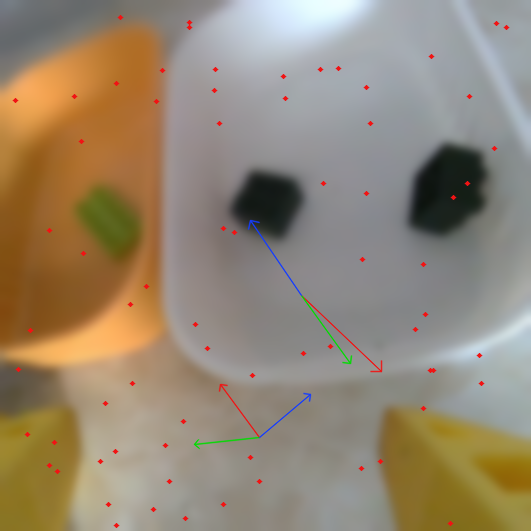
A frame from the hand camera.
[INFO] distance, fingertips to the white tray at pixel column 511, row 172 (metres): 0.17
